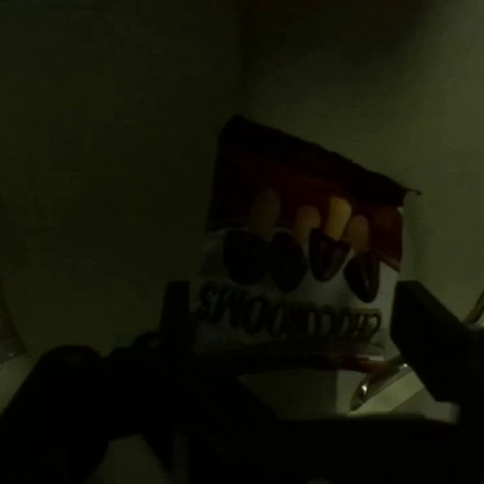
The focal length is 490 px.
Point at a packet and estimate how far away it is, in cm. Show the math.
Position in the image: (297, 276)
Edge pixels: (285, 348), (315, 145)
Span in pixels = √((315 - 285)² + (348 - 145)²) = 205 px
Physical span ≈ 7.1 cm
Depth = focal length × physical span / span in pixels = 490 × 7.1 / 205 = 17.0 cm
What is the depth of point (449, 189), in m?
0.257
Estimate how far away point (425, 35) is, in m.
0.205
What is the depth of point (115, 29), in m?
0.227
